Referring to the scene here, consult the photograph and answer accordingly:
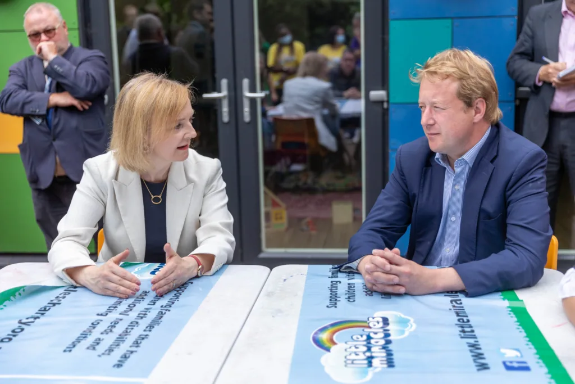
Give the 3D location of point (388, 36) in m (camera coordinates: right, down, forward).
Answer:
(0.59, -0.90, 3.81)

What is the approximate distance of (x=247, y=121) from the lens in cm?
408

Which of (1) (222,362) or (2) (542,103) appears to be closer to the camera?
(1) (222,362)

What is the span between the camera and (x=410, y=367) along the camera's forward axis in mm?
1290

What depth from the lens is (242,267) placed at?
79.3 inches

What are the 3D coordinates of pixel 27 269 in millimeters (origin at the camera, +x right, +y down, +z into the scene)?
(-806, 240, 2027)

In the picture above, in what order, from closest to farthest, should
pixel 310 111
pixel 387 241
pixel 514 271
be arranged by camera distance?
pixel 514 271 → pixel 387 241 → pixel 310 111

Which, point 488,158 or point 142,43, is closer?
point 488,158

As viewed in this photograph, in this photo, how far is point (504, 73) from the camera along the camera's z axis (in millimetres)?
3730

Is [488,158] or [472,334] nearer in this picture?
[472,334]

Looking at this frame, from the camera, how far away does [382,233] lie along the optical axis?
7.25ft

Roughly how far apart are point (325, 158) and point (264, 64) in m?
0.72

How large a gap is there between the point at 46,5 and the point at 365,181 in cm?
211

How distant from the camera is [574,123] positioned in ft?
11.0

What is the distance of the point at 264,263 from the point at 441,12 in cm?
188

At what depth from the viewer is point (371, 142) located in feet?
13.1

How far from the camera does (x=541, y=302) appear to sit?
65.1 inches

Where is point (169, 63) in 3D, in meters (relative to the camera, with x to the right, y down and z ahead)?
(-0.79, -0.86, 4.39)

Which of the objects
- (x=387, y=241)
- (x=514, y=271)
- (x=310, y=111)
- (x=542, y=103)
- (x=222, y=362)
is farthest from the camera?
(x=310, y=111)

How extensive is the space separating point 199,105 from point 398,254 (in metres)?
2.77

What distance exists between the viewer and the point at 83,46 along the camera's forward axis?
408 centimetres

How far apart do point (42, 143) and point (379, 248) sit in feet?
7.39

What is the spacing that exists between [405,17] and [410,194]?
1.89 metres
